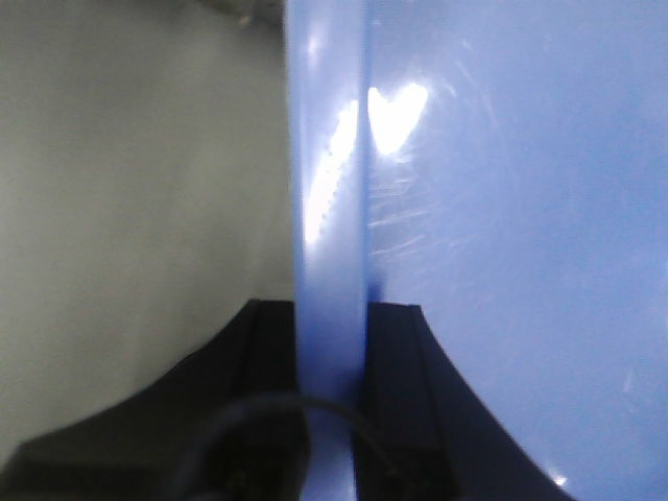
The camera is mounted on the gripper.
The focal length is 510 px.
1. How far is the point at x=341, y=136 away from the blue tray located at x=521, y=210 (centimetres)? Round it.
9
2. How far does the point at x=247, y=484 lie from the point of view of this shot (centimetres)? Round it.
7
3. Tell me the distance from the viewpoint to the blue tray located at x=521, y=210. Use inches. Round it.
6
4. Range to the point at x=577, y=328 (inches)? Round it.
7
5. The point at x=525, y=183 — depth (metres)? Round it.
0.15
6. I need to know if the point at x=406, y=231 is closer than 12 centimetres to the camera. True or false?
false
